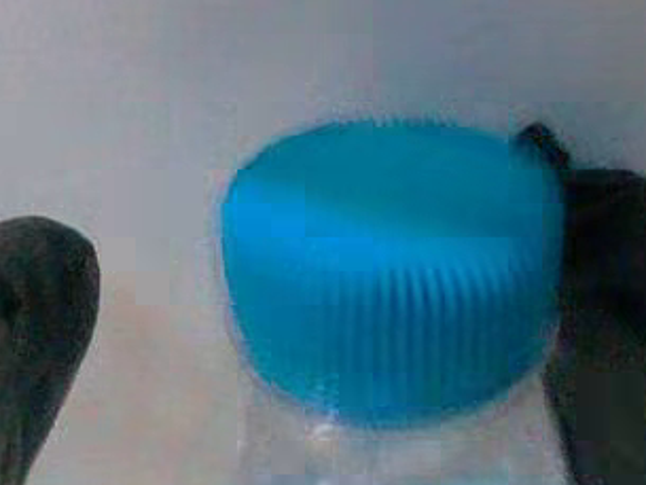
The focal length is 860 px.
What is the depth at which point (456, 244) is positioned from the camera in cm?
7.7

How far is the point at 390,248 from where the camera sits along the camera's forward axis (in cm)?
7.7

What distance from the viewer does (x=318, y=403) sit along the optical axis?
80 mm

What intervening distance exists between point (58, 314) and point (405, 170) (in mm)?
38

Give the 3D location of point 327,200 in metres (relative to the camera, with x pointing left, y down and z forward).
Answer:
(0.000, -0.004, 0.080)

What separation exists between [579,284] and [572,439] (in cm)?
1.5

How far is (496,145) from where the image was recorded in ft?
0.279

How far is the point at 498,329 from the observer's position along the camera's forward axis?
0.078 metres

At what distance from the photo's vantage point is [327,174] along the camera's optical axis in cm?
8.3

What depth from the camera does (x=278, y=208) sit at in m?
0.080

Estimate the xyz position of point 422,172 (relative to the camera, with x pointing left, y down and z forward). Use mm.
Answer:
(-9, -7, 83)

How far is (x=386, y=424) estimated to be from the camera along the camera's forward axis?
0.261ft

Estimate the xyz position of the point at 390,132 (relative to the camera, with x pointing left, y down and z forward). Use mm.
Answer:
(-7, -11, 87)

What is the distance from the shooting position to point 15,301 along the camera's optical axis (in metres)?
0.079
